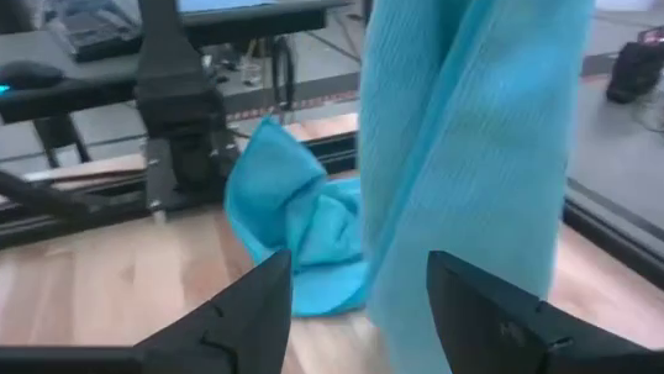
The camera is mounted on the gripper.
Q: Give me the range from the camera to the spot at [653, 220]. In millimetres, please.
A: Approximately 1821 mm
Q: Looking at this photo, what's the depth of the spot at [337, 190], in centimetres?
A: Approximately 42.3 cm
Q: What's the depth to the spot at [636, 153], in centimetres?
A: Approximately 233.9 cm
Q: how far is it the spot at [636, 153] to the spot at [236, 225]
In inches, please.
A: Approximately 107.2 in
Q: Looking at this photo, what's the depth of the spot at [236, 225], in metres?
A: Approximately 0.344 m
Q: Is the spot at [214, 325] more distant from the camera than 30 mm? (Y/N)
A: Y
